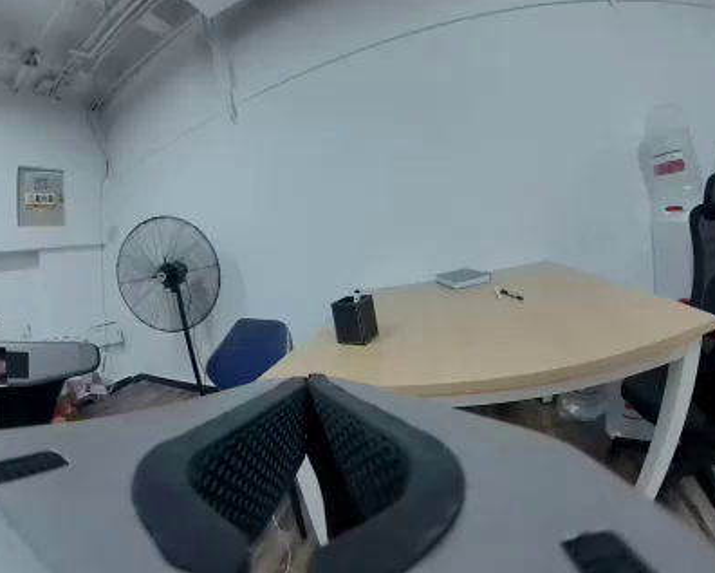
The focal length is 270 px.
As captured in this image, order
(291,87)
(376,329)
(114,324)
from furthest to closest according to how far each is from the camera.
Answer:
(114,324), (291,87), (376,329)

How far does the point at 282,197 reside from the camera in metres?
1.469

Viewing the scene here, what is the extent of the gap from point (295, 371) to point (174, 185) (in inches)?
71.95

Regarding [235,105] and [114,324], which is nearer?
[235,105]

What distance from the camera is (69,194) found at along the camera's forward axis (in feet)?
4.917

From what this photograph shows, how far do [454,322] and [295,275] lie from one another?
101.9 centimetres

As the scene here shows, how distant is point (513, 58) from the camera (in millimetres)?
1034

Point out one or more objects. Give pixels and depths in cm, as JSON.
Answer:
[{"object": "pen", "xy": [358, 297], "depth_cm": 71.5}]

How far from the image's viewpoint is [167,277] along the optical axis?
1.451 metres

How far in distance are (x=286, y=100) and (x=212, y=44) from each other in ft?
2.698

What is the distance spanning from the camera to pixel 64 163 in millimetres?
1402

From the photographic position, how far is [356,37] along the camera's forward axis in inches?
45.87

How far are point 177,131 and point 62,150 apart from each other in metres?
1.280

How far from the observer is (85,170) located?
161.4 centimetres

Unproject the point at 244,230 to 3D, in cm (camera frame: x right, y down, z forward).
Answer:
(-70.0, -33.9, 157.2)

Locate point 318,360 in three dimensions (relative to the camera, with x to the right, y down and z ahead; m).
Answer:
(-0.092, 0.184, 0.668)

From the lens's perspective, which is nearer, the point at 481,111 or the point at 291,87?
the point at 481,111

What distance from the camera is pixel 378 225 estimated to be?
4.546 feet
